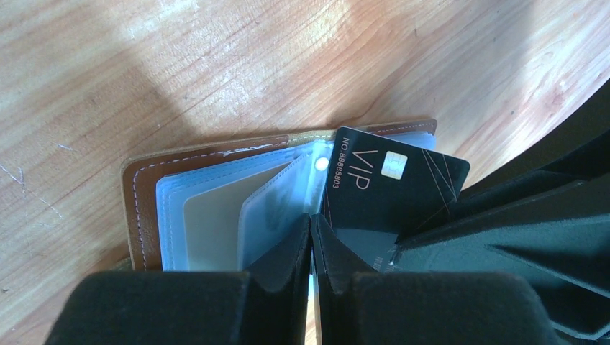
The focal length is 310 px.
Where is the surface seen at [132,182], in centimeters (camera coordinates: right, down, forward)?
(-5.3, 0.2, 9.3)

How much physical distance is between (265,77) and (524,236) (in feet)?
0.36

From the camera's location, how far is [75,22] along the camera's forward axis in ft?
0.24

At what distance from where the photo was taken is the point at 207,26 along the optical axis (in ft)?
0.29

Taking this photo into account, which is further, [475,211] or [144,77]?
[475,211]

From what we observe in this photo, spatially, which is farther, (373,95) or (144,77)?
(373,95)

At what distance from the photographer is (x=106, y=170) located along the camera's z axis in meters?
0.09

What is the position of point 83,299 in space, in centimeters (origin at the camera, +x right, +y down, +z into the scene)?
(-2.3, 1.3, 3.2)

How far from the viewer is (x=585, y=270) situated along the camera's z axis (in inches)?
4.37

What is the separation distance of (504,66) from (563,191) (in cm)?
12.0

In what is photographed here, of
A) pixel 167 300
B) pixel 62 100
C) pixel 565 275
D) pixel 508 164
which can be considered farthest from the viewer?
pixel 508 164

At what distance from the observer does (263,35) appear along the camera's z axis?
99mm

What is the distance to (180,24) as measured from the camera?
85 millimetres

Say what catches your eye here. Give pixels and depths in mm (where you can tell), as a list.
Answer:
- clear sleeve (277, 201)
- black card (392, 190): 132 mm

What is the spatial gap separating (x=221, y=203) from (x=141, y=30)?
0.196 feet

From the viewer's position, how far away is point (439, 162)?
0.13 metres

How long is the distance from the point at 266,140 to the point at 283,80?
0.02m

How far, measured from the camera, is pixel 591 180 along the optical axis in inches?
4.30
